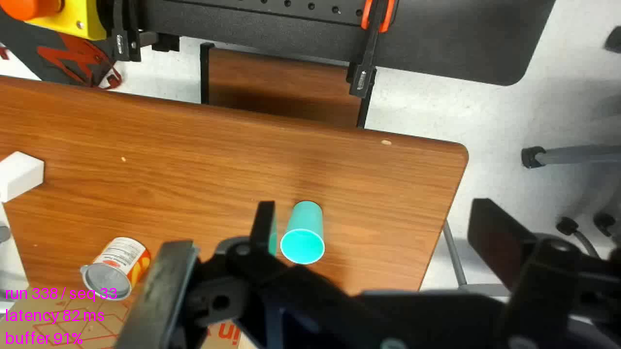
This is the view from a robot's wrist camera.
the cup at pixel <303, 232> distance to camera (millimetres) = 405
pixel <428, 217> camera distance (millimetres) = 441
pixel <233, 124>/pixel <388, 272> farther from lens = pixel <388, 272>
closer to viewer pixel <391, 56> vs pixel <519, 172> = pixel <391, 56>
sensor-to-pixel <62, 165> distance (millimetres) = 457
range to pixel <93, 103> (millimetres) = 414
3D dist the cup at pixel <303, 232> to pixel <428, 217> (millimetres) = 159
